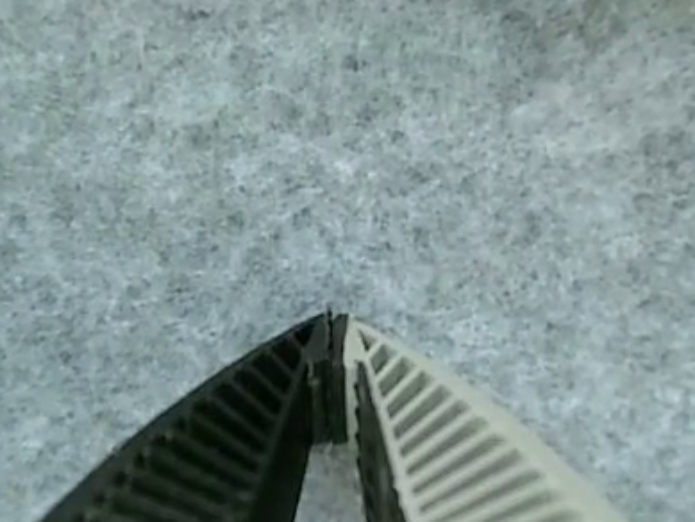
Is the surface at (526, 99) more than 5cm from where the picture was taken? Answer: Yes
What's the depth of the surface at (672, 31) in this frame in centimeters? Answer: 10.6
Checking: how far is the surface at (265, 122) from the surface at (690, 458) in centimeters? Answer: 7.9
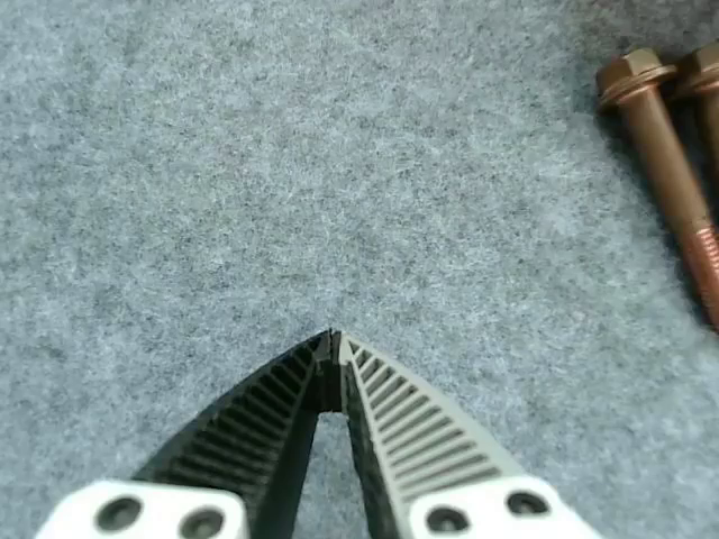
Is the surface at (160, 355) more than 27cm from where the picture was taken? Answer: No
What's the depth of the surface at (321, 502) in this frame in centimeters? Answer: 13.2
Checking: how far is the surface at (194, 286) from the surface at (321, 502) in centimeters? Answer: 6.7
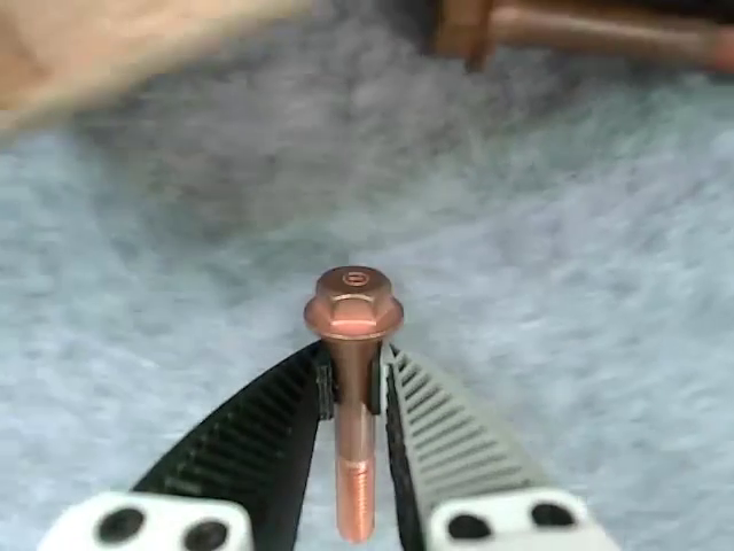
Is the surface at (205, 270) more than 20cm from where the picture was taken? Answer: No
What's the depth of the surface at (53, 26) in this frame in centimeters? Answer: 9.2
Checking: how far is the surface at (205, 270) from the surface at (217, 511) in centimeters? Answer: 5.8
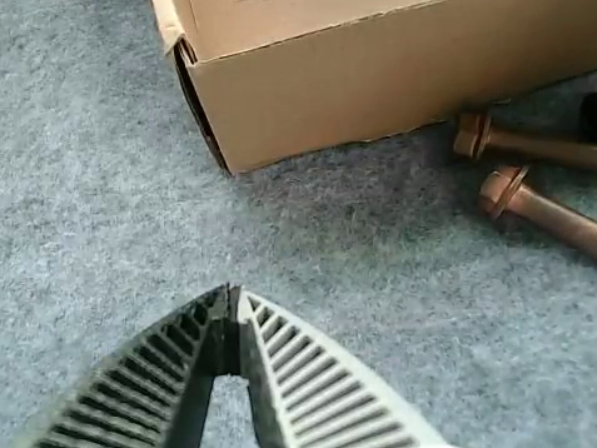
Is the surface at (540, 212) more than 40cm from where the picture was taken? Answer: No
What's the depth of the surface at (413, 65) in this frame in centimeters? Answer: 16.6
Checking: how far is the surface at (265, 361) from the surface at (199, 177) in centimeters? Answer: 11.1
